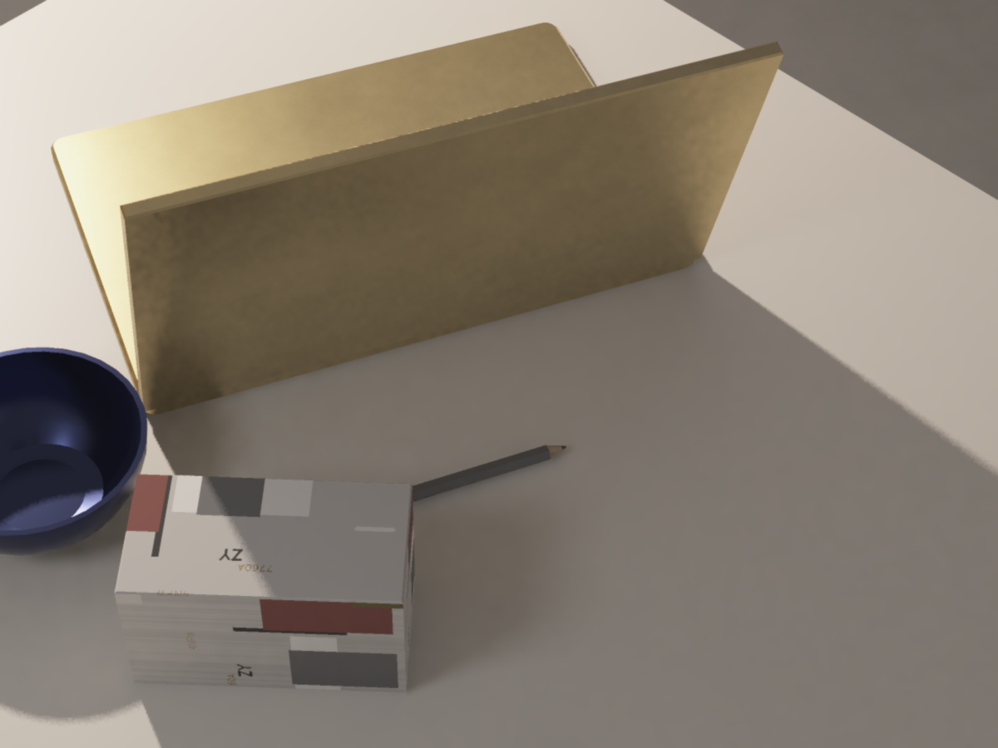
Operator: Distance to the spot at (x=392, y=132) exceeds distance to the laptop at (x=397, y=204) by how much?
(A) 14.8 inches
(B) 5.9 inches
(C) 9.3 inches
Robot: C
Operator: Tell me how far into the scene the spot at (x=457, y=546) sits, measured from the camera.
(A) 39.8 inches
(B) 19.9 inches
(C) 79.5 inches
Robot: A
Operator: If I'm looking through this camera, how far away is the spot at (x=158, y=145)?
(A) 46.5 inches
(B) 97.4 inches
Robot: A
Operator: Camera-to-spot at (x=656, y=353) range?
(A) 43.2 inches
(B) 28.2 inches
Robot: A
Operator: How much distance separates the camera from the spot at (x=29, y=480)?
(A) 5.3 inches
(B) 40.5 inches
(C) 20.5 inches
(D) 10.4 inches
Robot: B
Operator: From this vantage point, how far off is the spot at (x=212, y=330)?
(A) 8.2 inches
(B) 3.8 inches
(C) 39.4 inches
(D) 18.0 inches
Robot: C
